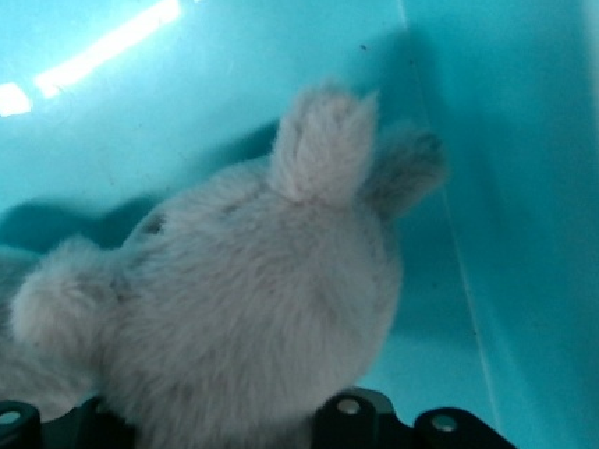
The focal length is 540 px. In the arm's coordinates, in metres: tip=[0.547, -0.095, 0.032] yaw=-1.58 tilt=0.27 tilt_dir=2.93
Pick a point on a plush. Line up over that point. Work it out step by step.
Plush: pixel (243, 306)
Going straight down, the gripper lands at: (257, 312)
Error right in the image ≈ 0.006 m (as if seen from straight overhead; perspective puts the point's pixel left of the landing spot)
Error up in the image ≈ 0.053 m
Image right, in the arm's axes = (cos(yaw), sin(yaw)) = (cos(-1.58), sin(-1.58)) = (-0.009, -1.000)
Image up, in the arm's axes = (-sin(yaw), cos(yaw)) = (1.000, -0.009)
Move = error right × image right + error up × image up = 0.006 × (-0.009, -1.000) + 0.053 × (1.000, -0.009) = (0.053, -0.006) m
Target = tip + move = (0.547, -0.095) + (0.053, -0.006) = (0.600, -0.101) m
Length of the move = √(0.053² + (-0.006)²) = 0.053 m
Lined up to begin with (within 0.02 m)? 0.053 ≥ 0.02, so no
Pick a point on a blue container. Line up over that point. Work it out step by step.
Blue container: pixel (78, 25)
Going straight down, the gripper lands at: (257, 312)
Error right in the image ≈ -0.051 m
Error up in the image ≈ 0.104 m
Image right, in the arm's axes = (cos(yaw), sin(yaw)) = (cos(-1.58), sin(-1.58)) = (-0.009, -1.000)
Image up, in the arm's axes = (-sin(yaw), cos(yaw)) = (1.000, -0.009)
Move = error right × image right + error up × image up = -0.051 × (-0.009, -1.000) + 0.104 × (1.000, -0.009) = (0.104, 0.050) m
Target = tip + move = (0.547, -0.095) + (0.104, 0.050) = (0.651, -0.045) m
Length of the move = √(0.104² + 0.050²) = 0.115 m
Lined up to begin with (within 0.02 m)? 0.115 ≥ 0.02, so no
